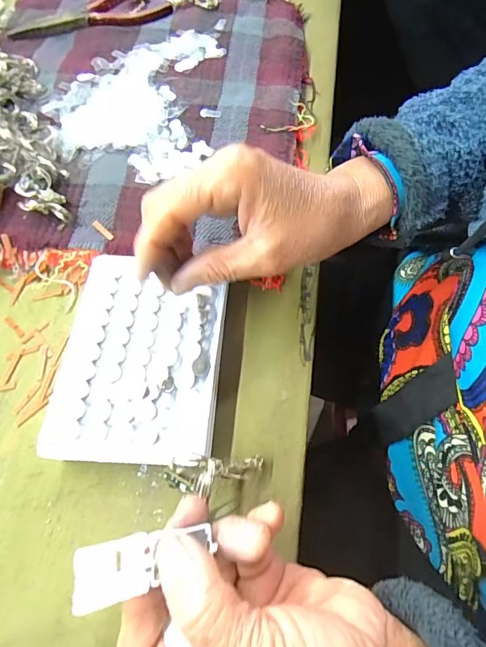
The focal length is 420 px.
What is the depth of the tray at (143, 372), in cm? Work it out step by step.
Edges: (131, 256), (131, 464)
Real span: about 13.4 cm
Span in pixels = 464 - 256 = 208 px
Distance = focal length * real span / span in pixels = 420 * 13.4 / 208 = 27.1 cm
